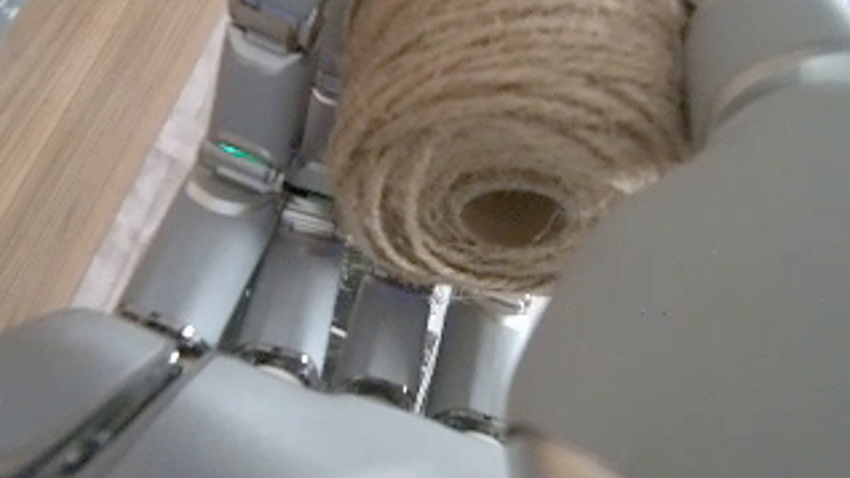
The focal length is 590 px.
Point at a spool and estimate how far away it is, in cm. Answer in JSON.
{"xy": [511, 6], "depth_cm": 8.2}
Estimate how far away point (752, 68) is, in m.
0.075
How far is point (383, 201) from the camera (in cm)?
9.3
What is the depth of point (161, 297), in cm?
9.1
